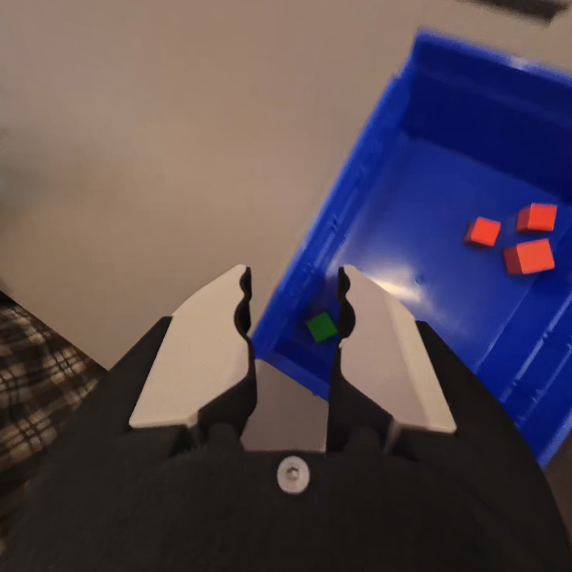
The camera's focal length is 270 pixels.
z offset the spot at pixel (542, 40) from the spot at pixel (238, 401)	7.5 in
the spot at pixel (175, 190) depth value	14.1 in
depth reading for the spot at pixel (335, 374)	2.9 in
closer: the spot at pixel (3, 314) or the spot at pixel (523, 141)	The spot at pixel (523, 141)
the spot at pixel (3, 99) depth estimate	17.0 in
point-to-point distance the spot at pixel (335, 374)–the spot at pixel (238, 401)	1.1 in
